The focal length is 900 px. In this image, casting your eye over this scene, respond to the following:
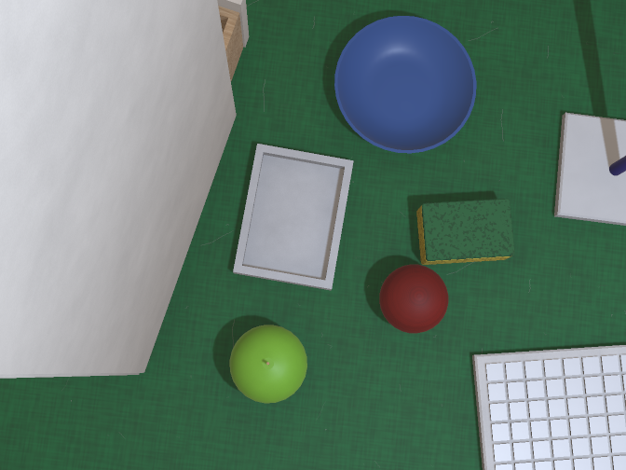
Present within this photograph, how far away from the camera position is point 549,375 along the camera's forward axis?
34.04 inches

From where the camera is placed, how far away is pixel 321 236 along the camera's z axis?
891 mm

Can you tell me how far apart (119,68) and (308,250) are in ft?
1.511

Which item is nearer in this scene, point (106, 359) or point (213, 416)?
point (106, 359)

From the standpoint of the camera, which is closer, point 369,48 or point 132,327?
point 132,327

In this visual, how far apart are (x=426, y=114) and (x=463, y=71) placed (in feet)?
0.185

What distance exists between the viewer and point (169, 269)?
808 mm

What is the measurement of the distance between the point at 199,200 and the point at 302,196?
10.6 cm

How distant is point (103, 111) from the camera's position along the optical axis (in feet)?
1.459

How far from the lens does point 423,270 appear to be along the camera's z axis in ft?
2.750

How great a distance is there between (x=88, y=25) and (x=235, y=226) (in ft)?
1.696

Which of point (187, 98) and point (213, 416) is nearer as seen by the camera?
point (187, 98)

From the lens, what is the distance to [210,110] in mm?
751

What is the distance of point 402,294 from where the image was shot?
82.5cm

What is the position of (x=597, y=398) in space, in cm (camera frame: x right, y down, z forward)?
(27.5, 15.8, 86.3)

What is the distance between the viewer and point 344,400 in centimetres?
87.0

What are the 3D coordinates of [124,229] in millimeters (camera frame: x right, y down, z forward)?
(-121, -3, 577)

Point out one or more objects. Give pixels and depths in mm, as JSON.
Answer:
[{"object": "bowl", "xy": [405, 84], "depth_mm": 917}, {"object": "tray", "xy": [293, 216], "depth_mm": 893}, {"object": "sponge", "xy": [465, 231], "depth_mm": 863}, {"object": "ball", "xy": [414, 298], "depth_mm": 822}]
